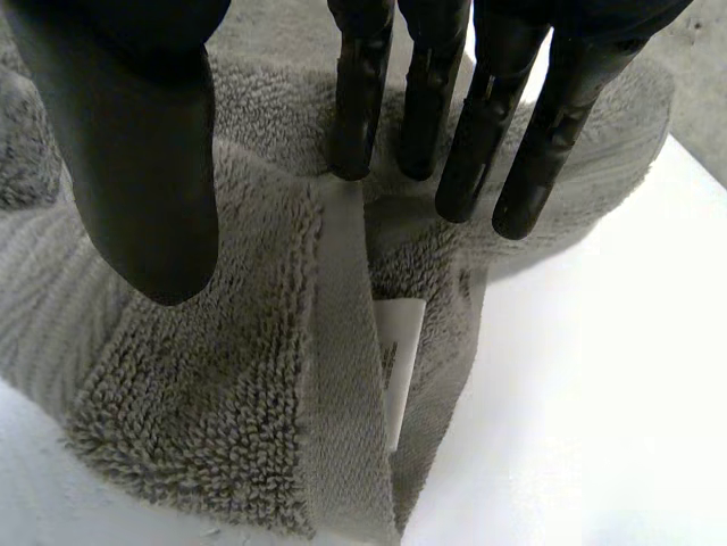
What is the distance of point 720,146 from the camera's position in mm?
448

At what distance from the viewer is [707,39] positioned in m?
0.43

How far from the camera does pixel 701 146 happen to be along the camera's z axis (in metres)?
0.46

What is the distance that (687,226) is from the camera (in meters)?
0.38

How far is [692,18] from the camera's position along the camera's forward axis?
1.409 ft

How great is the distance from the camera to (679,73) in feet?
1.48

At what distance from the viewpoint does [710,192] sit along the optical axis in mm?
423

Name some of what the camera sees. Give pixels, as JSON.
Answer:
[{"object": "small white label", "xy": [399, 364]}]
